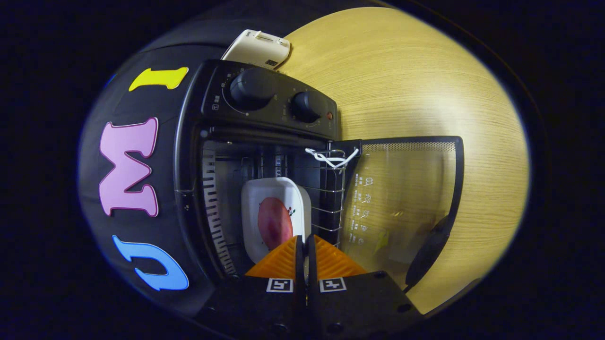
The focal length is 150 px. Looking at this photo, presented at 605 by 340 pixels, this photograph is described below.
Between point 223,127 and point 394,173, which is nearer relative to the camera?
point 223,127

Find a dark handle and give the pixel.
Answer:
(428,255)

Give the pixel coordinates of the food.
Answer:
(274, 222)

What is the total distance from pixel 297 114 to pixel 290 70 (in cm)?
28.9

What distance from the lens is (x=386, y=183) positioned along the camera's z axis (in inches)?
6.47

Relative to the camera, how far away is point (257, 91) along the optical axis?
0.10m

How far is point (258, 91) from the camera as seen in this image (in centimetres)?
9.6

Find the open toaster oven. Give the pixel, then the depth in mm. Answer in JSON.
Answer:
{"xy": [198, 156], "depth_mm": 84}

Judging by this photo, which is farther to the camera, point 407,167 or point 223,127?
point 407,167

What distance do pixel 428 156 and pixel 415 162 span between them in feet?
0.07

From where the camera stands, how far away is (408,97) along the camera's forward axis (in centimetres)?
14.2

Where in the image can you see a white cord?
(331,161)

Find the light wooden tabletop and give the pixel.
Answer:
[425,85]

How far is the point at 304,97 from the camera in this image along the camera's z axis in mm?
124

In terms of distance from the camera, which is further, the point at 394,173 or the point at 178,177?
the point at 394,173

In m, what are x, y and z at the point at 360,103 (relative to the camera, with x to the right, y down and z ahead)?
(0.078, -0.114, 0.190)

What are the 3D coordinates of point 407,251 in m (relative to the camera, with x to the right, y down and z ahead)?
(0.125, 0.113, 0.132)

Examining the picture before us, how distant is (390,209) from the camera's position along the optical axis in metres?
0.16

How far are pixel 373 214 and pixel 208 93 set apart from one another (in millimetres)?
221

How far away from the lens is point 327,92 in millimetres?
227

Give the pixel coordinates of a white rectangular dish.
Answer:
[277,188]

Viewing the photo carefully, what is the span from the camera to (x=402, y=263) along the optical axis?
13.1 centimetres

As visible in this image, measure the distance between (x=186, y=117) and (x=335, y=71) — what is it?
0.26 metres
